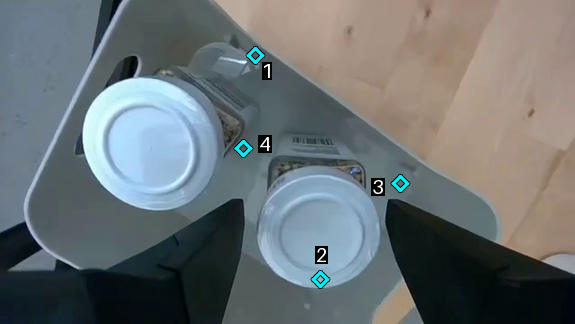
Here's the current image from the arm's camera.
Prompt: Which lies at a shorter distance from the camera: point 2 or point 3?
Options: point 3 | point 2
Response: point 2

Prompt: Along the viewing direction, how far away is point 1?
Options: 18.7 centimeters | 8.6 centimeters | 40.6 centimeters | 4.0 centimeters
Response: 18.7 centimeters

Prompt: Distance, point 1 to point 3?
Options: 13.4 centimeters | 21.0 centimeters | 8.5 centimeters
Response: 13.4 centimeters

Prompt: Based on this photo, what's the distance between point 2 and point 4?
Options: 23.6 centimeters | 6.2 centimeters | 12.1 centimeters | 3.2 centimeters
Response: 12.1 centimeters

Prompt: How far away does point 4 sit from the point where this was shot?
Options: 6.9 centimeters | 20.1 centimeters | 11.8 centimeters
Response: 20.1 centimeters

